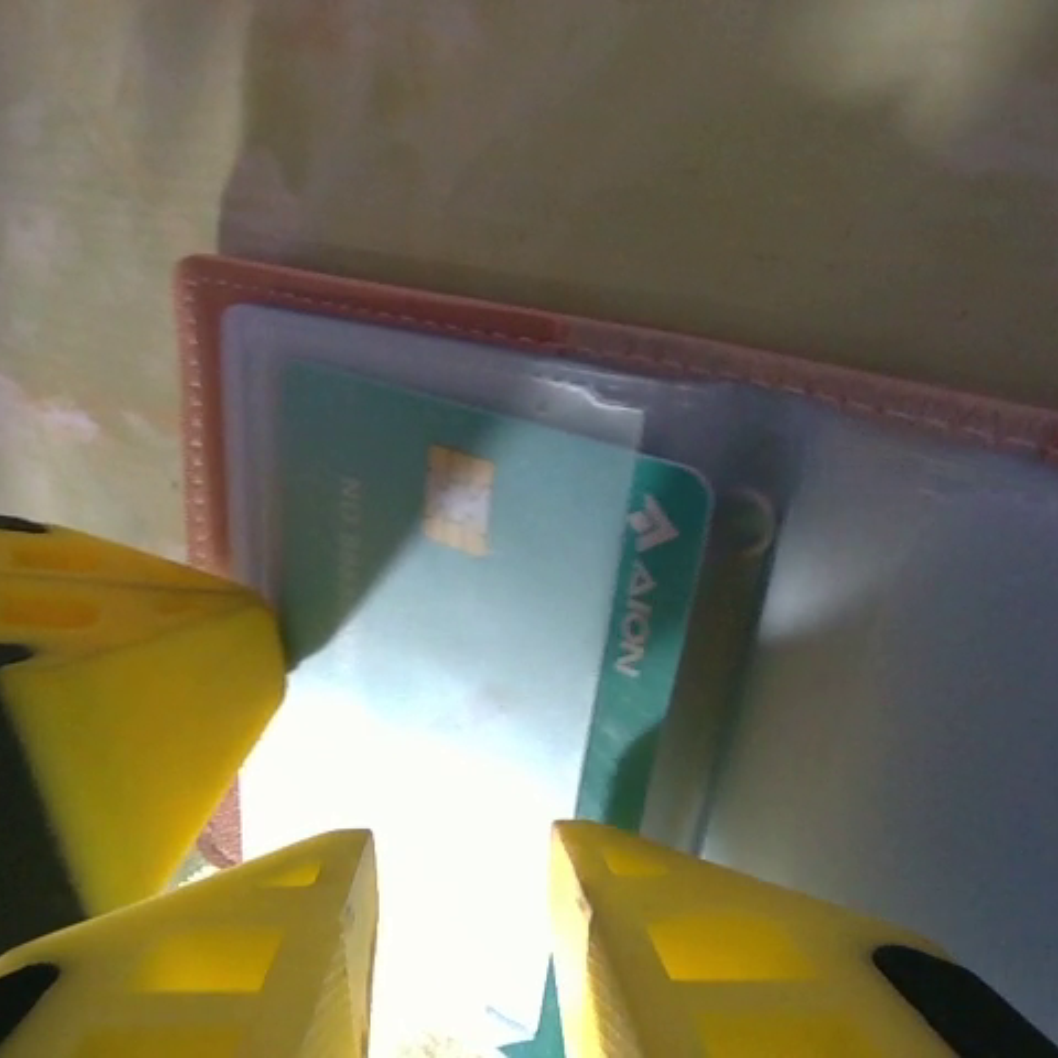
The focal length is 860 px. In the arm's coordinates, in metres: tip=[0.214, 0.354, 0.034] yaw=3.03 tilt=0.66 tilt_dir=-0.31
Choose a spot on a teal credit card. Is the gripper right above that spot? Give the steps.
Teal credit card: at (488, 578)
Going straight down, the gripper lands at: (516, 817)
Gap right in the picture: about -0.002 m
Gap up in the picture: about 0.030 m
Picture right, in the arm's axes = (cos(yaw), sin(yaw)) = (cos(3.03), sin(3.03)) = (-0.994, 0.111)
Picture up, in the arm's axes = (-sin(yaw), cos(yaw)) = (-0.111, -0.994)
Move = gap right * picture right + gap up * picture up = -0.002 * (-0.994, 0.111) + 0.030 * (-0.111, -0.994) = (-0.001, -0.030) m
Target = tip + move = (0.214, 0.354) + (-0.001, -0.030) = (0.213, 0.324) m
Length of the move = sqrt((-0.001)^2 + (-0.030)^2) = 0.030 m
Lined up (within 0.02 m)? 0.030 >= 0.02, so no
